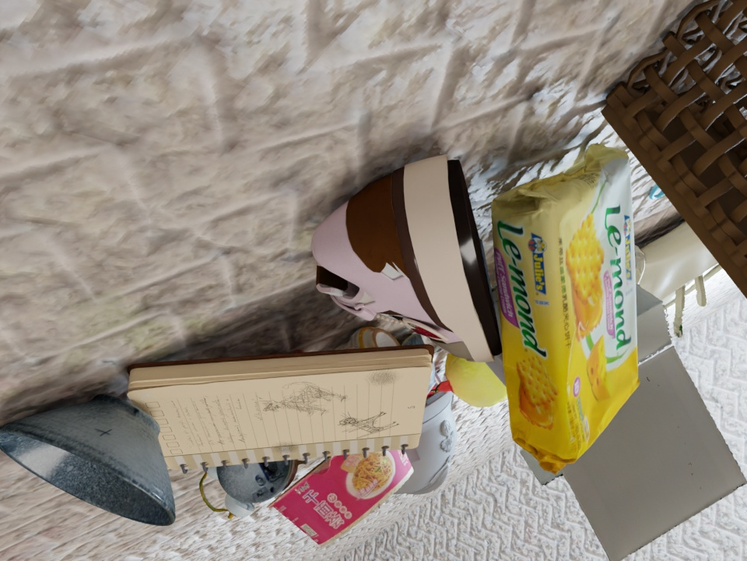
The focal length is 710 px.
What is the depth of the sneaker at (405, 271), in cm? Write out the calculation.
Edge pixels: (444, 156), (445, 350)
Real size across the view ~ 15.3 cm
Apparent size = sqrt((445 - 444)**2 + (350 - 156)**2) = 194 px
Distance from the camera = focal length * real size / apparent size = 710 * 15.3 / 194 = 56.0 cm
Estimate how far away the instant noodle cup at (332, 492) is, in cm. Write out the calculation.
Edge pixels: (300, 529), (400, 450)
Real size across the view ~ 14.8 cm
Apparent size = sqrt((400 - 300)**2 + (529 - 450)**2) = 127 px
Distance from the camera = focal length * real size / apparent size = 710 * 14.8 / 127 = 82.7 cm
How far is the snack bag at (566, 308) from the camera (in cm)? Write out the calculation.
Edge pixels: (560, 172), (572, 463)
Real size across the view ~ 23.8 cm
Apparent size = sqrt((572 - 560)**2 + (463 - 172)**2) = 291 px
Distance from the camera = focal length * real size / apparent size = 710 * 23.8 / 291 = 58.1 cm
